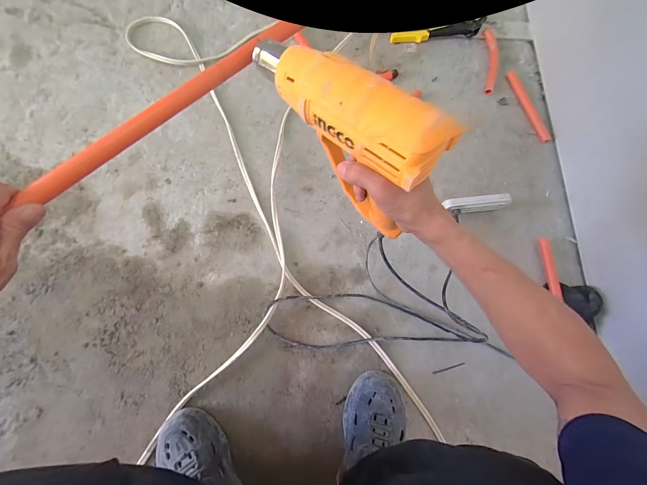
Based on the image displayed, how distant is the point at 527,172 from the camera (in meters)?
0.743

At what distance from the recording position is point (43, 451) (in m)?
0.529

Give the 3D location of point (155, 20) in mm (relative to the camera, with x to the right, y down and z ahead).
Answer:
(-484, -641, 802)

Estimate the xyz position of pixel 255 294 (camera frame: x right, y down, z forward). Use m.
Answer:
(-0.152, 0.116, 0.615)

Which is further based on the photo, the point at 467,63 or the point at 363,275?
the point at 467,63

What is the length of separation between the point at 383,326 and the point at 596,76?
103.3cm

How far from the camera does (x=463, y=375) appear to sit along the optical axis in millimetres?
605

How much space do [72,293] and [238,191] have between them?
418 millimetres

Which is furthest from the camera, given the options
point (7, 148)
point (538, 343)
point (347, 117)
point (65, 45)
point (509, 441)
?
point (65, 45)

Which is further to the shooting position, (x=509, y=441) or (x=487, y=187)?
(x=487, y=187)

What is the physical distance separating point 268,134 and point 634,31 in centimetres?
103.4

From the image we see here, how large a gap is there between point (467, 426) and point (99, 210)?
37.40 inches

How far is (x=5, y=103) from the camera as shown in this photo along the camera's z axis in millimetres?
706

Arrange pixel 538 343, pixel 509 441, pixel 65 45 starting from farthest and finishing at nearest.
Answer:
pixel 65 45
pixel 509 441
pixel 538 343

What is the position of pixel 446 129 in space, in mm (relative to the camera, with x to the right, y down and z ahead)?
(101, -92, 228)

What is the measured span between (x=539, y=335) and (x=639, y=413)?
0.098 meters

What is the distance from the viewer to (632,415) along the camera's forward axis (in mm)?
252

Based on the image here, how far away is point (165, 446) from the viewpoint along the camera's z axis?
506 mm

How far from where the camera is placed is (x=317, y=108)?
266mm

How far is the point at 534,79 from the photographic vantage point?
854 mm

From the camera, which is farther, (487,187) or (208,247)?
(487,187)

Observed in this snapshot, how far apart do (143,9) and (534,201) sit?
122.6 centimetres

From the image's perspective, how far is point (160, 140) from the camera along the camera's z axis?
706 mm
